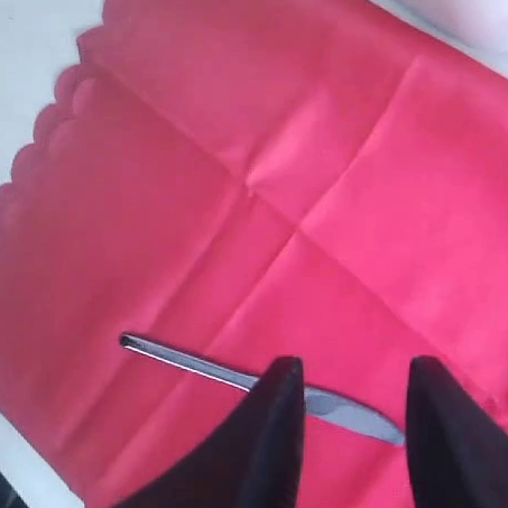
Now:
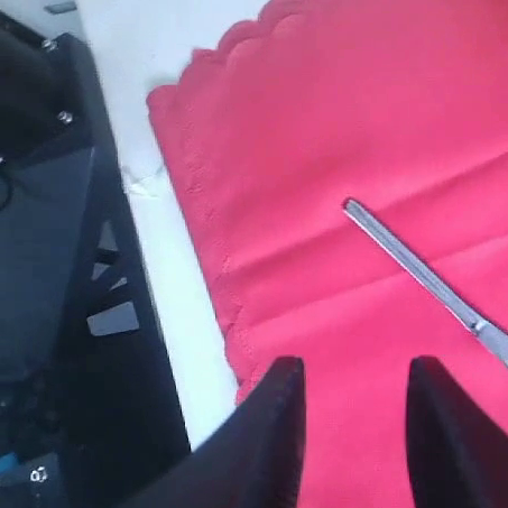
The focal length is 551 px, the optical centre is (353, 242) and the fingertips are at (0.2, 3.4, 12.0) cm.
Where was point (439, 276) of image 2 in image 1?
[213, 361]
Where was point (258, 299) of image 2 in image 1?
[91, 458]
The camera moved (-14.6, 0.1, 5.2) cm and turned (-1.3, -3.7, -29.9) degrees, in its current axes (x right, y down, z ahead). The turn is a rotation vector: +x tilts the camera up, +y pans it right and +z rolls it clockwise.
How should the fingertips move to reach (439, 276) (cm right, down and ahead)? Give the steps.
Match in image 1: (213, 361)
Lens distortion: small
With the camera's turn undone = (213, 361) rotated by (1.3, 3.7, 29.9) degrees = (213, 272)
Disparity in x = 213 - 439 = -226 px
Pixels from centre = 213 - 353 = -140 px
Depth = (focal length * move right - pixels from centre * move ahead) / disparity = (551 * (-14.6) - (-140) * 5.2) / (-226) = (-8044.6 - (-728)) / (-226) = -7316.6 / (-226) = 32.4 cm
Right of the camera = (x - centre x) * depth / focal length = (439 - 353) * 32.4 / 551 = 5.1 cm
Down from the camera = (y - centre y) * depth / focal length = (276 - 242) * 32.4 / 551 = 2.0 cm
From the fingertips = (right, down, depth) - fingertips = (5.1, 2.0, 32.4) - (0.2, 3.4, 12.0) = (4.9, -1.4, 20.4) cm
Between the fingers? no
